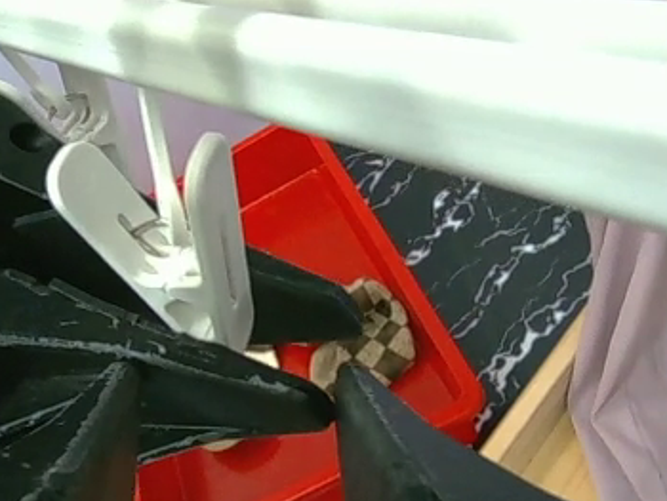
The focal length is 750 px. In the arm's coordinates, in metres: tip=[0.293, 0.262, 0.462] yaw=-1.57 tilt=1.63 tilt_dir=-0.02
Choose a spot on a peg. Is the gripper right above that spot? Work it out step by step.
Peg: at (181, 248)
Where the gripper would land: (236, 379)
Gap right in the image ≈ 0.000 m
Gap up in the image ≈ 0.015 m
Image right, in the arm's axes = (cos(yaw), sin(yaw)) = (cos(-1.57), sin(-1.57)) = (0.001, -1.000)
Image up, in the arm's axes = (-sin(yaw), cos(yaw)) = (1.000, 0.001)
Move = gap right × image right + gap up × image up = 0.000 × (0.001, -1.000) + 0.015 × (1.000, 0.001) = (0.015, 0.000) m
Target = tip + move = (0.293, 0.262) + (0.015, 0.000) = (0.308, 0.262) m
Length of the move = √(0.015² + 0.000²) = 0.015 m
Lined up (within 0.02 m)? 0.015 < 0.02, so yes
